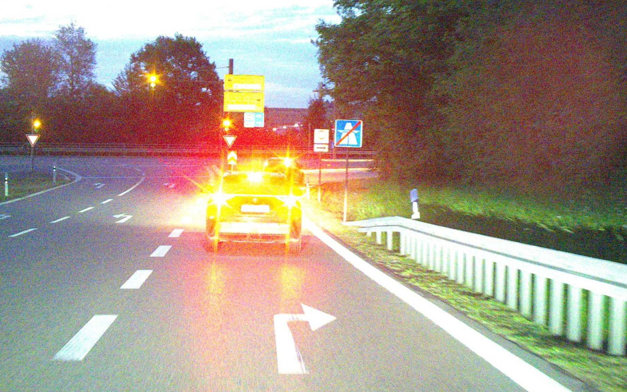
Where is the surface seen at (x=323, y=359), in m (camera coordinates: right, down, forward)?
(0.08, 1.36, 9.87)

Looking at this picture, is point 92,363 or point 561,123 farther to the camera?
point 561,123

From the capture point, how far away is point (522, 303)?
16353 mm

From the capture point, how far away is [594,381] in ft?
29.1

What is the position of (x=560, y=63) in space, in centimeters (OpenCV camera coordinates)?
(476, -253, 2261)

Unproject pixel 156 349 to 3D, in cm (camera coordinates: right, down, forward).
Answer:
(-138, 134, 1032)

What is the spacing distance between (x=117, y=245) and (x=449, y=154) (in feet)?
50.6

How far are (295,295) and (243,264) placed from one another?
5.16 m

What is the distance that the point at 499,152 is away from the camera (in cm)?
2942

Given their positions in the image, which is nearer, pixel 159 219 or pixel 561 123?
pixel 561 123

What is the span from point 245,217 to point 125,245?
4.23 metres

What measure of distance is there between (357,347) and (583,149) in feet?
39.7

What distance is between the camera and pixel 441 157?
121 feet

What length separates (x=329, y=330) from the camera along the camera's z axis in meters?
11.8

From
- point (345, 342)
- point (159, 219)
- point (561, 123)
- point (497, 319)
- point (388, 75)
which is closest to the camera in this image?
point (345, 342)

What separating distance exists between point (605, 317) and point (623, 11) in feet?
24.5

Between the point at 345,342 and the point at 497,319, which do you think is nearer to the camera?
the point at 345,342

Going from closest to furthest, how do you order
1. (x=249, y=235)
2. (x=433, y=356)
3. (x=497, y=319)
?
1. (x=433, y=356)
2. (x=497, y=319)
3. (x=249, y=235)

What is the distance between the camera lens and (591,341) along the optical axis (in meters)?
12.8

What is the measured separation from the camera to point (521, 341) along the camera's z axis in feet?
36.4

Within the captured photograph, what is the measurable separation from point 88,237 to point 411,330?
16.5 meters

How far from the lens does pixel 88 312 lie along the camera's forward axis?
12.9 m

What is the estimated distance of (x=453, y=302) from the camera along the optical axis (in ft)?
48.5
